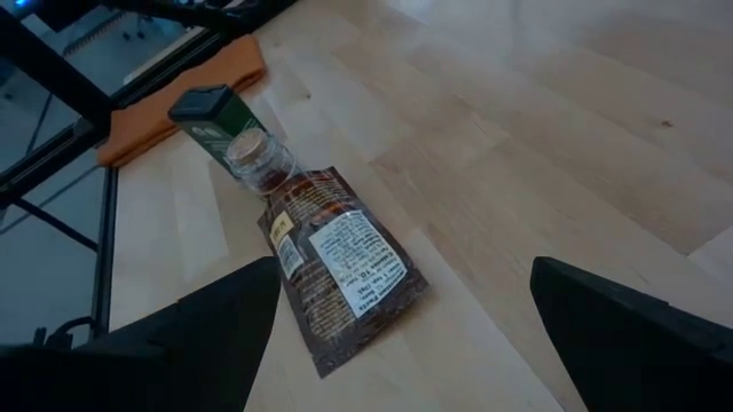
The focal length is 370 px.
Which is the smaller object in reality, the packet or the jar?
jar
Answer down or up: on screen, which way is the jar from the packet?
up
